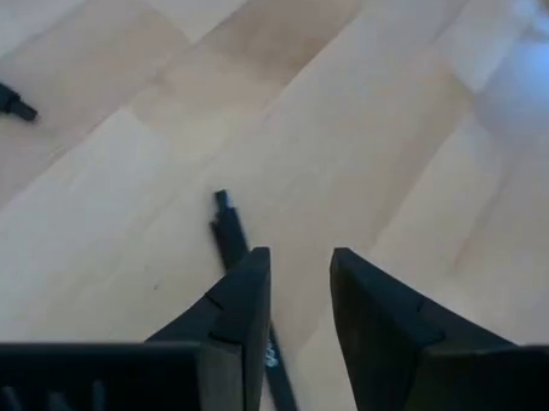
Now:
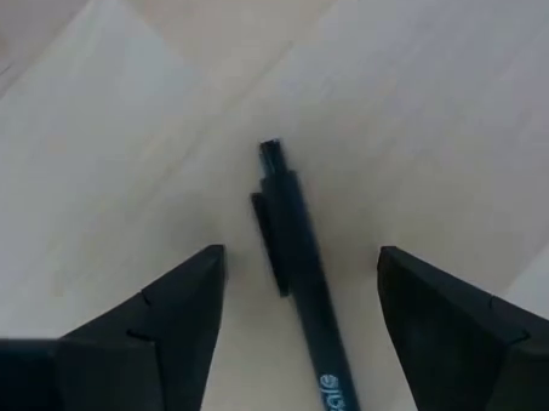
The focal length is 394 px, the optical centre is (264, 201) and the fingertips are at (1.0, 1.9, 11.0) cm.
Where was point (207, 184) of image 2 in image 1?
[176, 224]
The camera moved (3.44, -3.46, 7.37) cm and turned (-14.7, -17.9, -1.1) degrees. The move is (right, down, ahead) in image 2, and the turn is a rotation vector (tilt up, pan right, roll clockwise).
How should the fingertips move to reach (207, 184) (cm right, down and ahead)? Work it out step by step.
In image 1: (176, 224)
Lens distortion: small
With the camera's turn undone = (176, 224) rotated by (14.7, 17.9, 1.1) degrees = (301, 121)
Parallax in x = 301 − 207 = 94 px
Pixels from centre = 301 − 264 = 37 px
Depth = (focal length × move right − pixels from centre × move ahead) ÷ parallax = (394 × 3.44 − 37 × 7.37) ÷ 94 = (1355.36 − 272.69) ÷ 94 = 1082.67 ÷ 94 = 11.5 cm
Right of the camera = (x − centre x) × depth ÷ focal length = (207 − 264) × 11.5 ÷ 394 = -1.7 cm
Down from the camera = (y − centre y) × depth ÷ focal length = (184 − 201) × 11.5 ÷ 394 = -0.5 cm
Offset = (right, down, depth) − fingertips = (-1.7, -0.5, 11.5) − (1.0, 1.9, 11.0) = (-2.7, -2.4, 0.5) cm
If I closed now, would that point be between the fingertips? no
